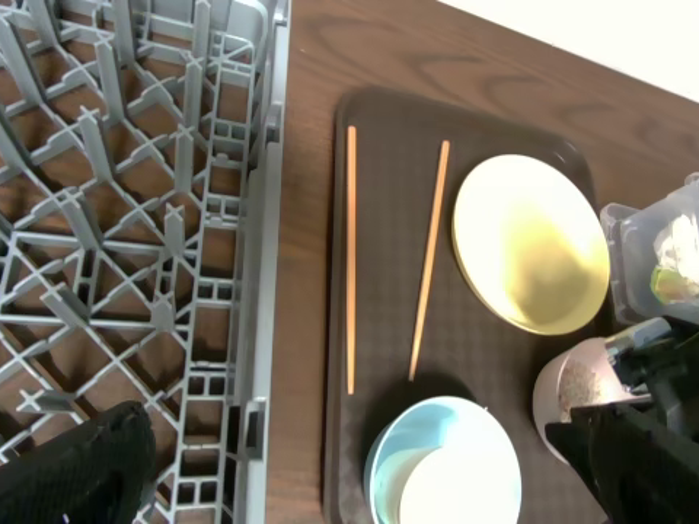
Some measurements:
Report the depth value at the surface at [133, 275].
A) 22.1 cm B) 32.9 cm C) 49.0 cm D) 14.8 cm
B)
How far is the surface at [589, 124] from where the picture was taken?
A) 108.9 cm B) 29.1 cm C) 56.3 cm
C)
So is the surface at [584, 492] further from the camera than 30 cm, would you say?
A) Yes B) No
A)
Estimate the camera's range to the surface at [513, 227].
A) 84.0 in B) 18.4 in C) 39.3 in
B)
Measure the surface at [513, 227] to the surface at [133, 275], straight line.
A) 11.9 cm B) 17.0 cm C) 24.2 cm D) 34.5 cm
D)
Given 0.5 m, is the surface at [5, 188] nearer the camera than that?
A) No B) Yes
B)
